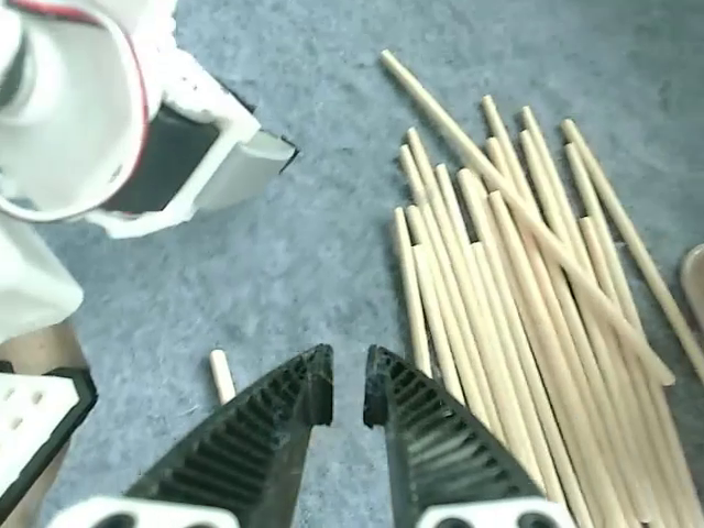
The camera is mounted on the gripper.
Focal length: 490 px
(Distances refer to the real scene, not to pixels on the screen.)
What is the Euclidean distance between the spot at (356, 249) and the spot at (130, 413)? Use a full sentence.
=> The segment joining the spot at (356, 249) and the spot at (130, 413) has a length of 10.9 cm.
What is the Euclidean distance between the spot at (431, 215) and the spot at (474, 465)? Use a full sentence.
=> The segment joining the spot at (431, 215) and the spot at (474, 465) has a length of 14.6 cm.
What is the Euclidean distance between the spot at (436, 334) and the spot at (539, 333)? Use a full sentence.
=> The segment joining the spot at (436, 334) and the spot at (539, 333) has a length of 4.4 cm.
Depth difference? the spot at (130, 413) vs. the spot at (474, 465). Use a full sentence.
=> From the camera, the spot at (130, 413) is more distant than the spot at (474, 465) by 10.1 cm.
Compute the depth of the spot at (436, 334) in camera coordinates. Use a full sentence.
=> From where the picture was taken, the spot at (436, 334) is about 20.5 cm away.
Estimate the distance from the camera to the spot at (356, 249). Use a full sentence.
=> From the viewpoint of this photo, the spot at (356, 249) is 21.6 cm away.
Estimate the camera's range to the spot at (539, 333). Use a full sentence.
=> Relative to the camera, the spot at (539, 333) sits at a depth of 20.8 cm.
